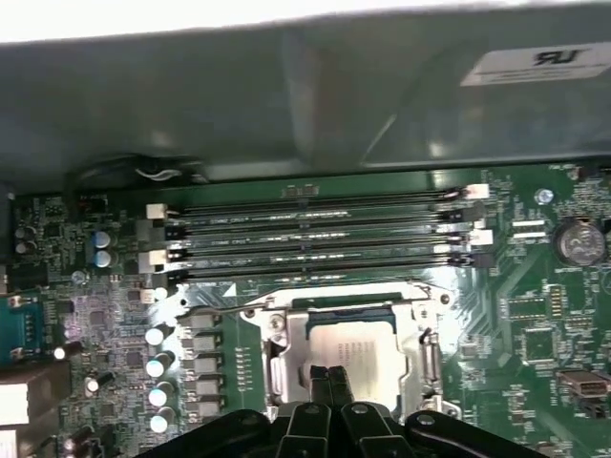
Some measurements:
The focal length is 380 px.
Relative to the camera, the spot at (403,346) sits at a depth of 17.5 centimeters.
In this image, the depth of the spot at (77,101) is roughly 8.6 centimeters.
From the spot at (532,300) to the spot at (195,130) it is 17.2 centimeters.
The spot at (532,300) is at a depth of 18.3 centimeters.
